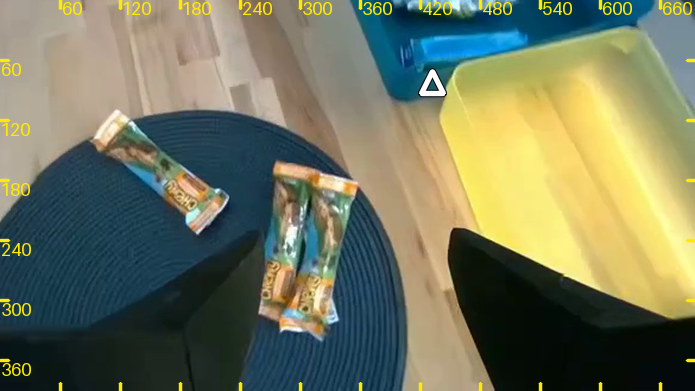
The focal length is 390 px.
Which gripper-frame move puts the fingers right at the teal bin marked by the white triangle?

Right 0.092 m, up 0.012 m, forward 0.272 m

